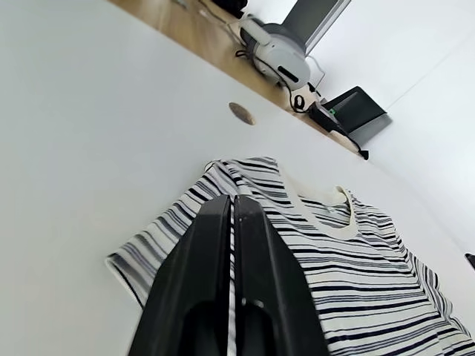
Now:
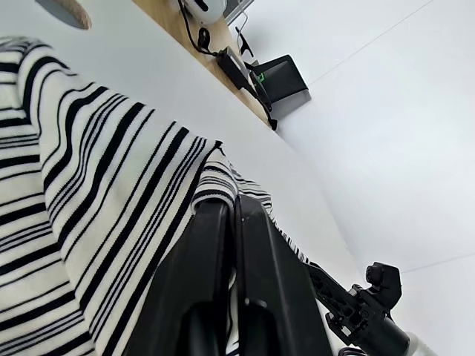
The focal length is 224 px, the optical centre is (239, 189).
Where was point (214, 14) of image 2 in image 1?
[303, 82]
